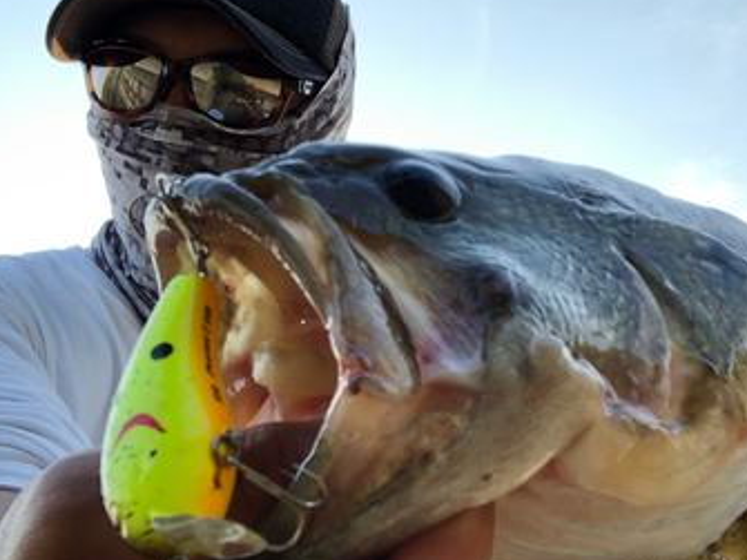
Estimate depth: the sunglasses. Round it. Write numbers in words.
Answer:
Twenty-seven inches.
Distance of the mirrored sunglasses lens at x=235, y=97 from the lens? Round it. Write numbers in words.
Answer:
Twenty-seven inches.
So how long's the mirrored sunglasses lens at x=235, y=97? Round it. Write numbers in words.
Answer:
Two inches.
